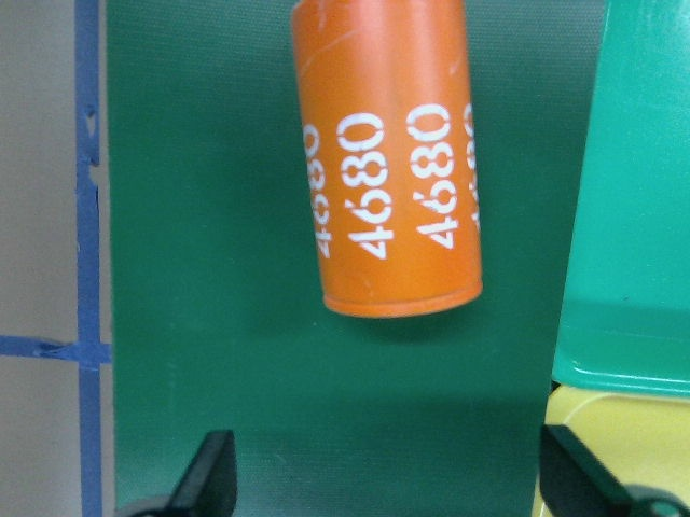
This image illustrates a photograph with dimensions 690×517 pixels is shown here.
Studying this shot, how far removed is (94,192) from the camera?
0.223 metres

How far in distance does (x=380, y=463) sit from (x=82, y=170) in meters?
0.177

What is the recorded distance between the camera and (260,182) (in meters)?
0.158

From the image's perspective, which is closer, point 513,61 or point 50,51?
point 513,61

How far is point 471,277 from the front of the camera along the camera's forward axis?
14.0cm

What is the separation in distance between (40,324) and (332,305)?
16.8cm

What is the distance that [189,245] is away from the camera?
160mm

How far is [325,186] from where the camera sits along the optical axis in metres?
0.133

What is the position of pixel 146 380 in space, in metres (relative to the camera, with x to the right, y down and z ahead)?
(-0.069, 0.042, 0.166)

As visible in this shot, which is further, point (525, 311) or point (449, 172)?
point (525, 311)

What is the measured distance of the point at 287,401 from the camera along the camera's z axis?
171 mm

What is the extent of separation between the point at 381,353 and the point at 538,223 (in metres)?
0.068

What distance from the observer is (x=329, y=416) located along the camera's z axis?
6.80 inches

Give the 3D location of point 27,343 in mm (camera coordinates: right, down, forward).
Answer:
(-153, 42, 234)

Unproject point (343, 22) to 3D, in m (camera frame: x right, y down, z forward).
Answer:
(-0.002, -0.057, 0.121)

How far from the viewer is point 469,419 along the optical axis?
0.175 meters

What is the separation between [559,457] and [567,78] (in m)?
0.113

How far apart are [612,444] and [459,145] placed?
20.6 centimetres

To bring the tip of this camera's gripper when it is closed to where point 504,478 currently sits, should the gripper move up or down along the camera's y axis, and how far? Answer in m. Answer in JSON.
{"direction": "down", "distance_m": 0.021}

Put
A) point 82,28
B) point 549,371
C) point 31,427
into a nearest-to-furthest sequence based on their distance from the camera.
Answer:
point 549,371 → point 82,28 → point 31,427

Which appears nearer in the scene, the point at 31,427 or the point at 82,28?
the point at 82,28

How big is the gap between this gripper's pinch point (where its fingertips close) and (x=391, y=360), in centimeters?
2.6

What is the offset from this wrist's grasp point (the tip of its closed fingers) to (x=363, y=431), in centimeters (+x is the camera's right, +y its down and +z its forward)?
(-0.6, 0.2, 1.5)

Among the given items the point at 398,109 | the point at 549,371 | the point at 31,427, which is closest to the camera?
the point at 398,109

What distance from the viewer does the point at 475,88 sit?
0.511 feet

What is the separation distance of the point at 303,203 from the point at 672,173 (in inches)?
6.98

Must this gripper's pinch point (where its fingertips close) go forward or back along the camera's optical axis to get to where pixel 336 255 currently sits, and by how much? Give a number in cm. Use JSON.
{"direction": "back", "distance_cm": 2.4}
